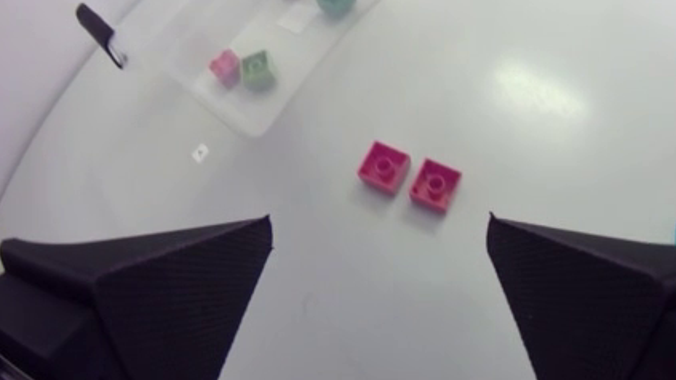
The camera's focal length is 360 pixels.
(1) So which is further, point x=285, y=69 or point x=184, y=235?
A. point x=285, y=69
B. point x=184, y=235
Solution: A
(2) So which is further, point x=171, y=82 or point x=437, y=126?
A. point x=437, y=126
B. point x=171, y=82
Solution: B
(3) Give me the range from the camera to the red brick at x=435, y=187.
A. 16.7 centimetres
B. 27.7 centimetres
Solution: B
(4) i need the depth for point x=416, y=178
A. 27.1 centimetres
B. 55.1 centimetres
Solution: A
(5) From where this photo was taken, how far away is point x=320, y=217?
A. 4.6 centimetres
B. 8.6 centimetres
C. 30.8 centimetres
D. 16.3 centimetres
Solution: C
